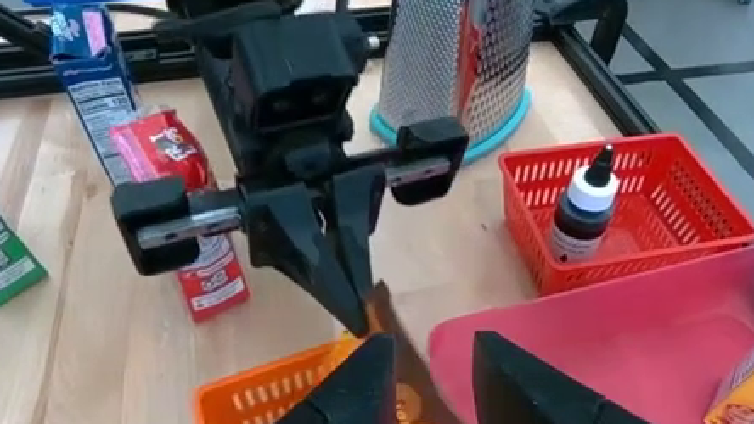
Q1. Along the gripper's axis, how far is the small bottle at <585, 206> ahead of the jaws?
A1. 23.2 cm

Q2. sideways move needed to align with the small bottle at <585, 206>?
A2. right 11.6 cm

